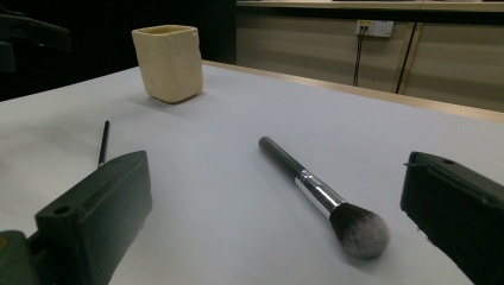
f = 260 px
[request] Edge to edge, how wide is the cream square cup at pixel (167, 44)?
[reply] The cream square cup at pixel (167, 44) has a width of 0.097 metres.
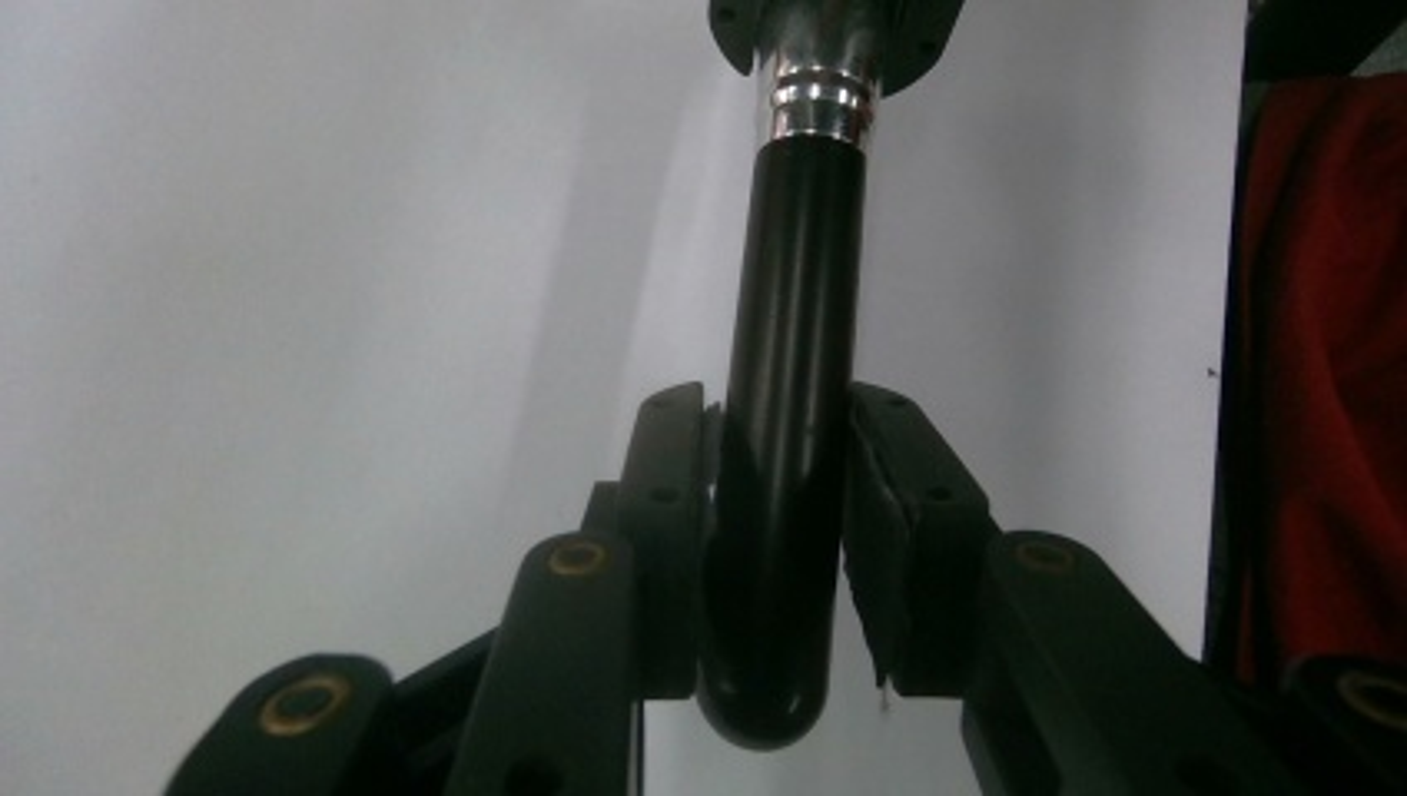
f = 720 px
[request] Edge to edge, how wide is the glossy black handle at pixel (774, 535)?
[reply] The glossy black handle at pixel (774, 535) has a width of 0.016 metres.
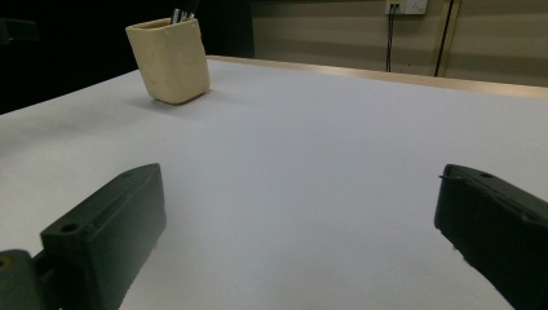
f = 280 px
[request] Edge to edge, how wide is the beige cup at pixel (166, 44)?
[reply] The beige cup at pixel (166, 44) has a width of 0.093 metres.
